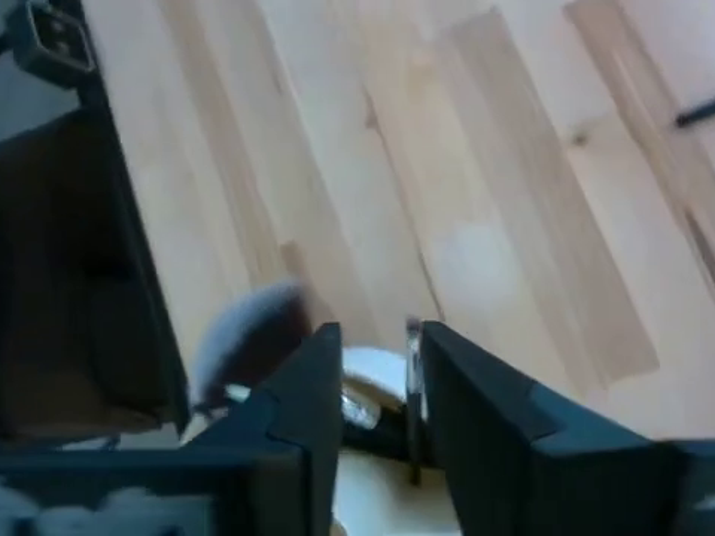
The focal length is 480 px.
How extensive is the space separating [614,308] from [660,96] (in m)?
0.11

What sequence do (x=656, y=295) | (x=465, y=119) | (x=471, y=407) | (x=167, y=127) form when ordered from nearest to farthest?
(x=471, y=407), (x=656, y=295), (x=465, y=119), (x=167, y=127)

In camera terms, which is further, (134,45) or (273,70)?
(134,45)

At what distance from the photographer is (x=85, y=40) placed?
1.196 ft

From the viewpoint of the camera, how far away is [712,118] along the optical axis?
9.61 inches

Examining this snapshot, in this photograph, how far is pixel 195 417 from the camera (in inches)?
7.47

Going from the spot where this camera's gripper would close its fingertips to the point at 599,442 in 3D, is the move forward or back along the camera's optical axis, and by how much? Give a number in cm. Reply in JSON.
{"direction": "back", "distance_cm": 5.0}

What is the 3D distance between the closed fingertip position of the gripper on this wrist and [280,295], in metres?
0.09

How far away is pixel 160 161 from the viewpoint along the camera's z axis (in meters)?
0.35

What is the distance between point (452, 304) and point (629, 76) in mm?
153

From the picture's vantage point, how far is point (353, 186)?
30.2 cm

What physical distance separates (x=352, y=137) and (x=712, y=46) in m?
0.19

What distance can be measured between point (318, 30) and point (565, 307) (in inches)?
9.01

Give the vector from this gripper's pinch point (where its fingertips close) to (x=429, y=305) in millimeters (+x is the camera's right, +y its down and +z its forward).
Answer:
(34, 4, 175)

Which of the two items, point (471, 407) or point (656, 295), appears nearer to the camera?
point (471, 407)

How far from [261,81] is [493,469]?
12.24 inches

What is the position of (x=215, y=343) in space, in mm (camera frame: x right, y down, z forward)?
(-55, 29, 186)

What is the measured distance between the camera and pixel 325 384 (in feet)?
0.25

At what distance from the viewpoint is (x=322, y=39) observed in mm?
313

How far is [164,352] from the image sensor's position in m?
0.34

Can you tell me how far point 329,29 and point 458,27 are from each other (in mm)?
82

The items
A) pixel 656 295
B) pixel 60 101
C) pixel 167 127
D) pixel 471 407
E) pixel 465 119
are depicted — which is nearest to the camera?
pixel 471 407

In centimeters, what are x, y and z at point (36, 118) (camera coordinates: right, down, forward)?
(-102.6, -47.8, 150.5)

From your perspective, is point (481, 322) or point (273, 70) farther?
point (273, 70)

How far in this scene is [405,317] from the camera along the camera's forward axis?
0.29 metres

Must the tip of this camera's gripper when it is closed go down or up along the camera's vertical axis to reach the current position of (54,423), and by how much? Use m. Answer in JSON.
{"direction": "down", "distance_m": 0.174}

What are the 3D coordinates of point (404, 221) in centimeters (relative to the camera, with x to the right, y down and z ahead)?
(2.8, -2.8, 29.1)
